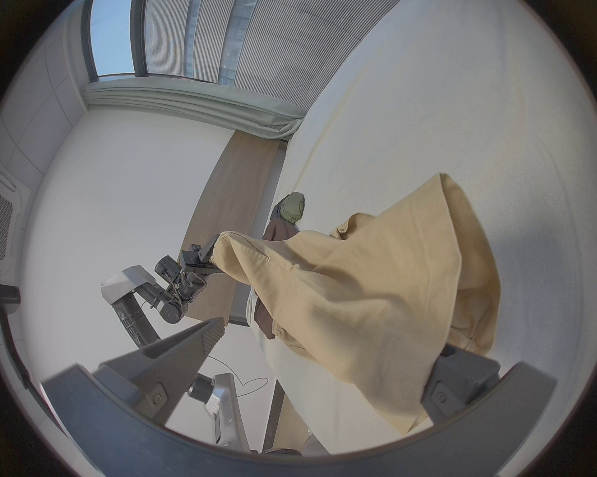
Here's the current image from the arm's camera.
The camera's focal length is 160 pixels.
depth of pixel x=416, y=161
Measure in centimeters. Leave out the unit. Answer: 15.8
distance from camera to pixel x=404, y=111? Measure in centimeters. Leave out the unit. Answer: 18.2
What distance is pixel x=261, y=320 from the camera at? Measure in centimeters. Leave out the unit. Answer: 51.2
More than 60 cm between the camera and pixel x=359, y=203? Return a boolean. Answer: False
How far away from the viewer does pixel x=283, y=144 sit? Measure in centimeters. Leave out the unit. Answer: 124.1
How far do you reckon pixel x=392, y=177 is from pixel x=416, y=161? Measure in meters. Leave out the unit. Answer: 0.042
